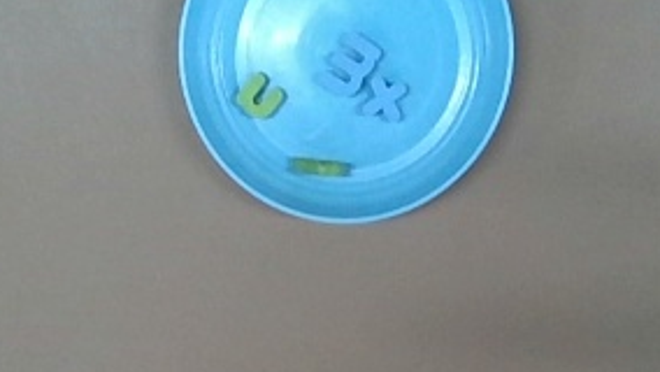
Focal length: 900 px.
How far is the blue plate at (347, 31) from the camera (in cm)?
53.7
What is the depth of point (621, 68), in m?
0.56
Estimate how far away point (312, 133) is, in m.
0.57
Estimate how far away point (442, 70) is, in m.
0.55
